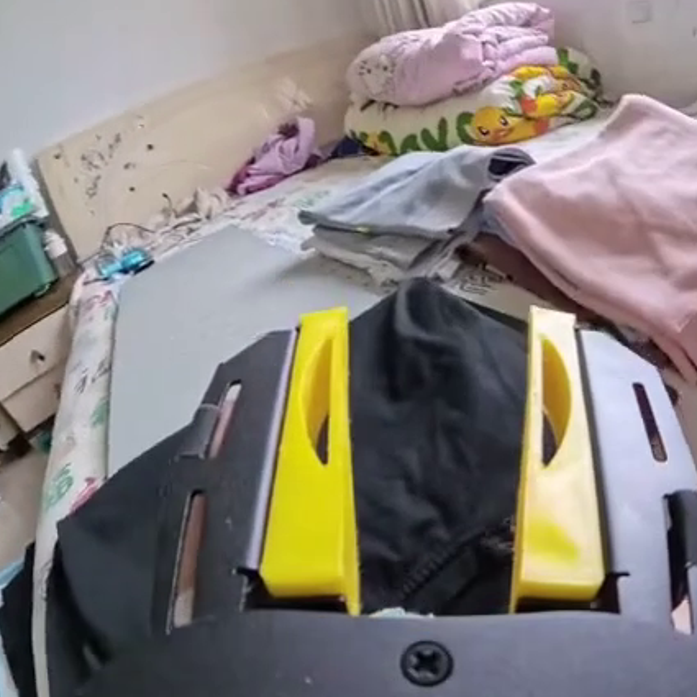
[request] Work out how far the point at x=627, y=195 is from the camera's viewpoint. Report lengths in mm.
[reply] around 468 mm
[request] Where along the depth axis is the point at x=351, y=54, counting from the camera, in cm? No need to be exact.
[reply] around 238 cm
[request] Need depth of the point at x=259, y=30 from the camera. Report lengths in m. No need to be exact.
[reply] around 2.15 m
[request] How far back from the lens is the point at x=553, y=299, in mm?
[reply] around 531 mm
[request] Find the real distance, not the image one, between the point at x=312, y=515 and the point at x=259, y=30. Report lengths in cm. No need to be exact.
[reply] around 276 cm
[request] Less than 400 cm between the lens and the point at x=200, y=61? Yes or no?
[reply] yes
